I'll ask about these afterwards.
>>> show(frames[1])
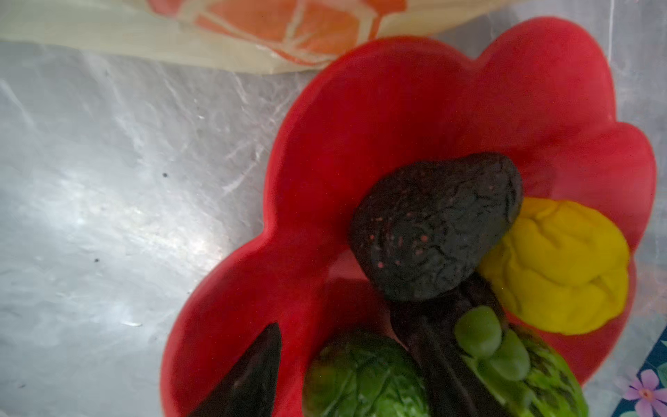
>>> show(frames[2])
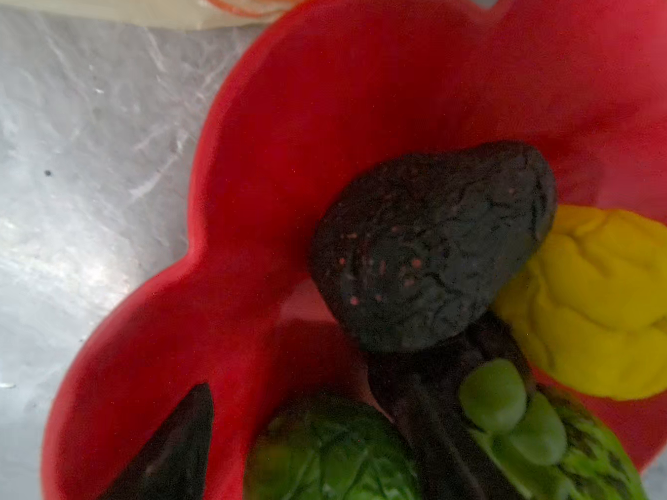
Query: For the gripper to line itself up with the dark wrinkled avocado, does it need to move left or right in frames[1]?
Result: right
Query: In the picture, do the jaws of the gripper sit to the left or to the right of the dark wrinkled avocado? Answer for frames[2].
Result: left
